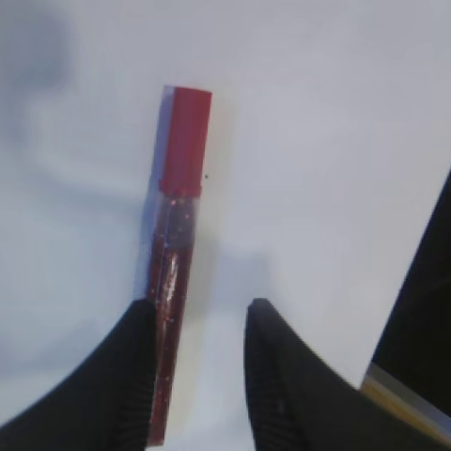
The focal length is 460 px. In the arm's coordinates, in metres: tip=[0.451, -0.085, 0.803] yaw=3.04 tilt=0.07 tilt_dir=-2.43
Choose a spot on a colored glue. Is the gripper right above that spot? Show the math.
Colored glue: pixel (176, 244)
Where the gripper would land: (195, 272)
Offset right in the image ~ -0.006 m
Offset up in the image ~ 0.011 m
Image right, in the arm's axes = (cos(yaw), sin(yaw)) = (cos(3.04), sin(3.04)) = (-0.995, 0.101)
Image up, in the arm's axes = (-sin(yaw), cos(yaw)) = (-0.101, -0.995)
Move = offset right * image right + offset up * image up = -0.006 * (-0.995, 0.101) + 0.011 * (-0.101, -0.995) = (0.005, -0.012) m
New position = tip + move = (0.451, -0.085) + (0.005, -0.012) = (0.456, -0.097) m
Length of the move = sqrt(0.005**2 + (-0.012)**2) = 0.013 m
Lined up (within 0.02 m)? 0.013 < 0.02, so yes
